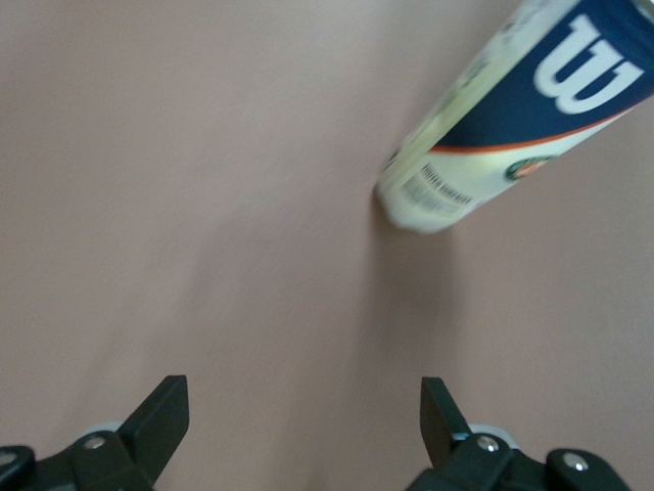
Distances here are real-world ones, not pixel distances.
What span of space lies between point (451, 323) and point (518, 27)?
205 mm

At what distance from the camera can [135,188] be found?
0.265 meters

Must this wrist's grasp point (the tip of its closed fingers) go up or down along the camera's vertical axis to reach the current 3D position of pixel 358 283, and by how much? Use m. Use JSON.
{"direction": "up", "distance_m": 0.037}

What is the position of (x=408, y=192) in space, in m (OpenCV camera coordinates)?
(0.056, -0.041, 0.283)

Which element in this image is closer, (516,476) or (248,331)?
(516,476)

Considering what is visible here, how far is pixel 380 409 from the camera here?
0.270m

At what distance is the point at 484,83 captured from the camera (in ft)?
0.646

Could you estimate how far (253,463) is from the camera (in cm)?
23.5

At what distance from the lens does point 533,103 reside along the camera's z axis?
0.593ft

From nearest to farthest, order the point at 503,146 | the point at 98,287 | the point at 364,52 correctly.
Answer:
the point at 503,146, the point at 98,287, the point at 364,52

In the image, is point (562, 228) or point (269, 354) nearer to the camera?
point (269, 354)

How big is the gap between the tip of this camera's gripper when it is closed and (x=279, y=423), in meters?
0.097

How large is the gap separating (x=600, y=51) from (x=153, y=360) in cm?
26.7

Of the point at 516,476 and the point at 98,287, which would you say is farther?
the point at 98,287

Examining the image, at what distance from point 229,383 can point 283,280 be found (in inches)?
2.96

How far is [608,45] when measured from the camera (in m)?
0.147

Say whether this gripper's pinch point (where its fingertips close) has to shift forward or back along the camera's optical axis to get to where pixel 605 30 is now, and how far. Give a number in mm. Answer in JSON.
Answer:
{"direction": "back", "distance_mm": 19}

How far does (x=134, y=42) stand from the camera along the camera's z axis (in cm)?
29.8

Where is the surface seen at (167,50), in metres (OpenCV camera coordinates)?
(-0.127, -0.155, 0.305)

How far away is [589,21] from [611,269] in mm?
313

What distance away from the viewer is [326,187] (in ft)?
1.022

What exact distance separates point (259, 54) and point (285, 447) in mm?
302

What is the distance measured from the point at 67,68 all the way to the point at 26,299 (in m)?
0.165

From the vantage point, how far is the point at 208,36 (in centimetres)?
32.3

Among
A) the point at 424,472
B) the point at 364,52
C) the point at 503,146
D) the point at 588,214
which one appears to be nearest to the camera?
the point at 424,472

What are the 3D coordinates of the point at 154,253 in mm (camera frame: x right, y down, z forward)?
(-114, 2, 256)

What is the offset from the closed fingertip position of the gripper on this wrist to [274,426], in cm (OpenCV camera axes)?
(-2.4, 4.7, 8.1)
